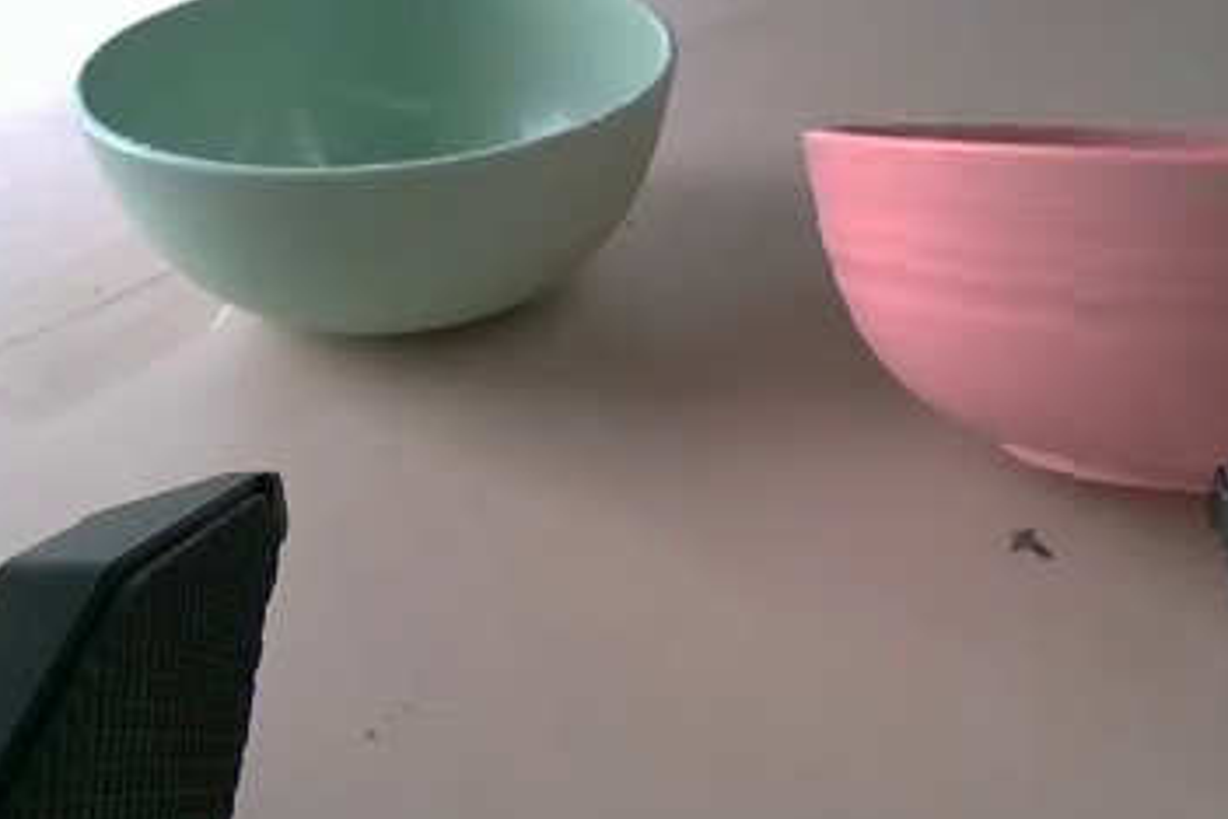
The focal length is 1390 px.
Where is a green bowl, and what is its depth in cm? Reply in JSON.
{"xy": [474, 92], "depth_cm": 37.5}
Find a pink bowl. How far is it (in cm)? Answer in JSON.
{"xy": [1152, 309], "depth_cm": 21.5}
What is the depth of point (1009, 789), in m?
0.202
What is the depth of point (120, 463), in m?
0.279
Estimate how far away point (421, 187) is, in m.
0.278
